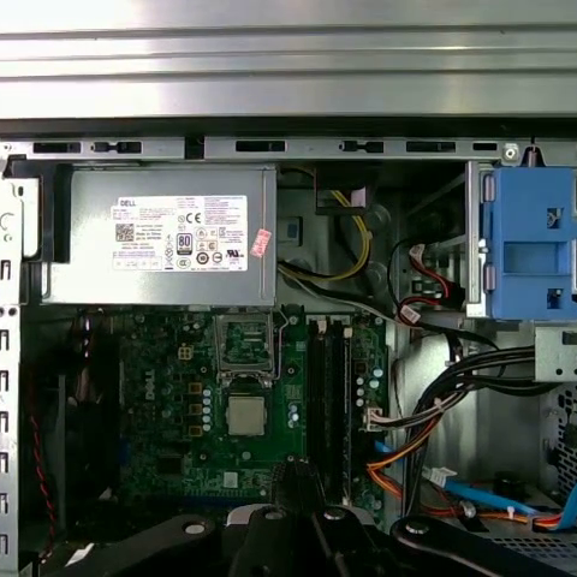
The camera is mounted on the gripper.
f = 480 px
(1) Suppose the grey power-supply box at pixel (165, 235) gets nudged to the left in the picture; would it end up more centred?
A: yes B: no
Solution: B
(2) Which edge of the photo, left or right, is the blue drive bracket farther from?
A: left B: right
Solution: A
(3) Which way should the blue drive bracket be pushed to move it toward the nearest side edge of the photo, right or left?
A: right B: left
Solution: A
